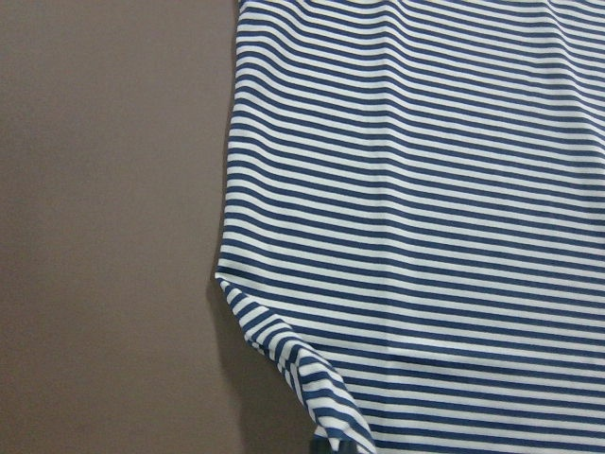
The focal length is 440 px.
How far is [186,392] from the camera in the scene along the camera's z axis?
18.9 centimetres

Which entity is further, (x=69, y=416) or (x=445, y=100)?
(x=445, y=100)

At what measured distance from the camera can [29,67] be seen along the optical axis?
20.8cm

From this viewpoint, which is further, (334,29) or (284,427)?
(334,29)

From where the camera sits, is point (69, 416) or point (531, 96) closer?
point (69, 416)

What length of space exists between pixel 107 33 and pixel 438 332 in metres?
0.220

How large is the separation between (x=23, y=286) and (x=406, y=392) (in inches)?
6.92

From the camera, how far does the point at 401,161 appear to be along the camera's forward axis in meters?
0.232

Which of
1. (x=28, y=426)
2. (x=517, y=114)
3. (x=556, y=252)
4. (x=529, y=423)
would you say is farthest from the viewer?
(x=517, y=114)

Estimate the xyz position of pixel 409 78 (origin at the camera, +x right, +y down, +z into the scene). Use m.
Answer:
(0.060, -0.086, 0.248)

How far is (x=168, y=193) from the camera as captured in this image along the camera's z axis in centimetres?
20.6

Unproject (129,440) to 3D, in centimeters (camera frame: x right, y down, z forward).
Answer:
(-7.2, 8.7, 18.1)

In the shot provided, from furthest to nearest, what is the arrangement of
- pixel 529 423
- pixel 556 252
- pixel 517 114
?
pixel 517 114 > pixel 556 252 > pixel 529 423

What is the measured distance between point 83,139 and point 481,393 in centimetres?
22.2

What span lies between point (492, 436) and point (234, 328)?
130mm

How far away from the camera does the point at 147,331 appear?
0.629ft

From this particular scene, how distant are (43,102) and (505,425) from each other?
0.265 m

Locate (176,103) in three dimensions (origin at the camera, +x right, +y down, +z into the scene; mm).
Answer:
(-62, -62, 217)

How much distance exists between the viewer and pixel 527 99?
257 millimetres

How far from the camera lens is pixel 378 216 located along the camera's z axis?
0.222 m

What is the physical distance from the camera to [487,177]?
0.783ft

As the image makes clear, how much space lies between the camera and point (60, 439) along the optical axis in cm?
17.7

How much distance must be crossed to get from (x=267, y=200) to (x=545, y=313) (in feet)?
0.498
